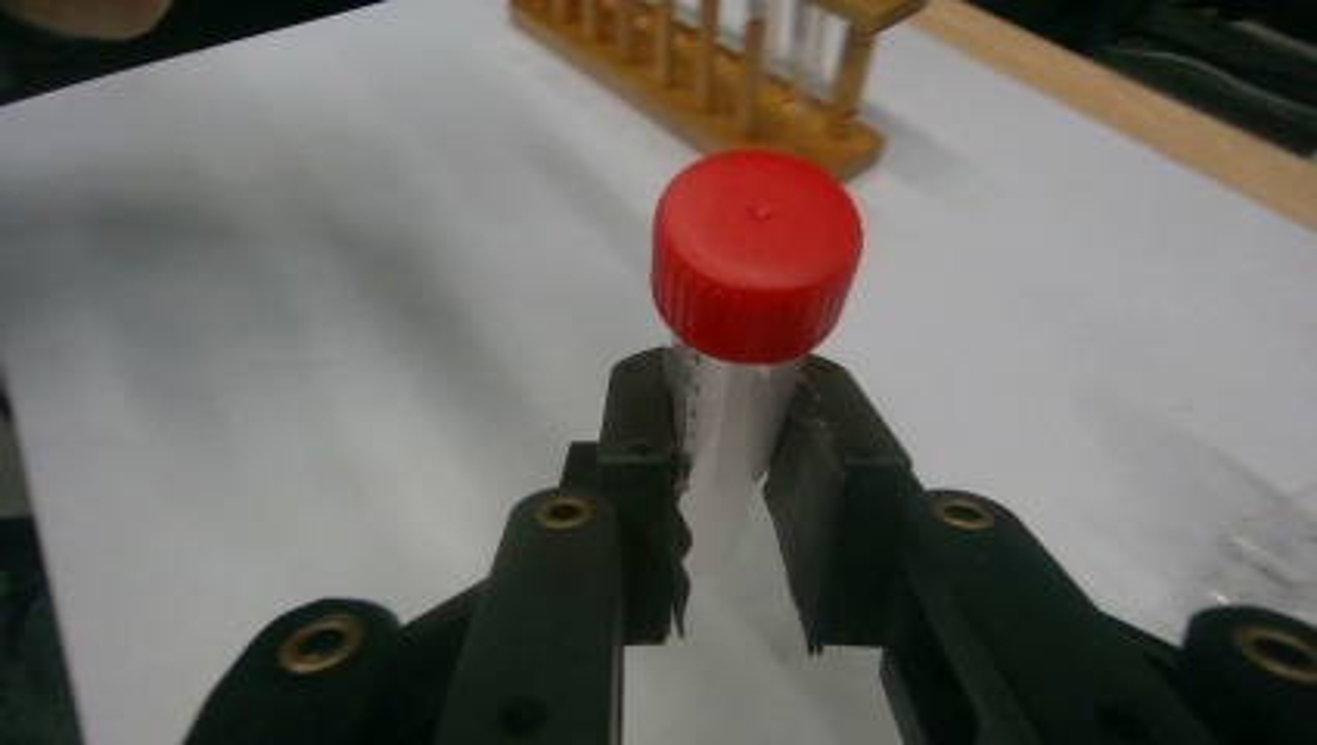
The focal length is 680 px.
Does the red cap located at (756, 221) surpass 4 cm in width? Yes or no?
No

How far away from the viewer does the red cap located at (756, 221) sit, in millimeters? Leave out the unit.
63

